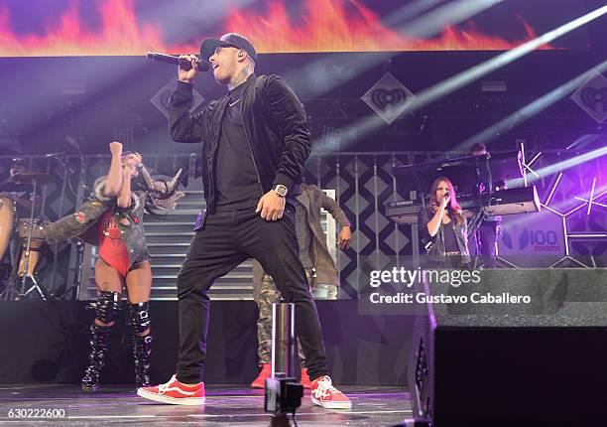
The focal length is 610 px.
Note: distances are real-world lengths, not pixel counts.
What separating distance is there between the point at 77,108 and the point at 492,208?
577 cm

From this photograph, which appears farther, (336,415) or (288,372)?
(336,415)

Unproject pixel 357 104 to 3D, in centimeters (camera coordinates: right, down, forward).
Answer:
(77, -155, 868)

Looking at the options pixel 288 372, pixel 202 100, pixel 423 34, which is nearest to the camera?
pixel 288 372

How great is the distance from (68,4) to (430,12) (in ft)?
12.4

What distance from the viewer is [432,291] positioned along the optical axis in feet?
3.79

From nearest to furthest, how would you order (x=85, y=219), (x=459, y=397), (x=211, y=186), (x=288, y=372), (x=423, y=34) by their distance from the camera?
(x=459, y=397) < (x=288, y=372) < (x=211, y=186) < (x=85, y=219) < (x=423, y=34)

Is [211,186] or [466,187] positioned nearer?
[211,186]

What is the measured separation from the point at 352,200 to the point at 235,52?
6288 millimetres

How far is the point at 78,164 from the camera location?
9617mm

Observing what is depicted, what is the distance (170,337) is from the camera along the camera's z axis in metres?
4.67

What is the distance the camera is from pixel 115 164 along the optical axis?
442cm

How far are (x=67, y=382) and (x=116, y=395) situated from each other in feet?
4.10

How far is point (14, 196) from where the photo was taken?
8.33m

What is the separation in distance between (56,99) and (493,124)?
629 cm

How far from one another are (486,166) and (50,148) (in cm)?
666

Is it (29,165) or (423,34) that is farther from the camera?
(29,165)

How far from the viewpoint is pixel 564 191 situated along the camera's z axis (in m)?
9.34

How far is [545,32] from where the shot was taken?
6426 millimetres

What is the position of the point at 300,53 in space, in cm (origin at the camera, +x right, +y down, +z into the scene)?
(-4, -185, 700)

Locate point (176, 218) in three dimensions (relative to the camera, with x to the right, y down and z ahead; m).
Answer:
(-1.92, 0.08, 9.16)

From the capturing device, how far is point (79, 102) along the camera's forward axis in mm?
8508

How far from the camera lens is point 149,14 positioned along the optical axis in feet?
20.7
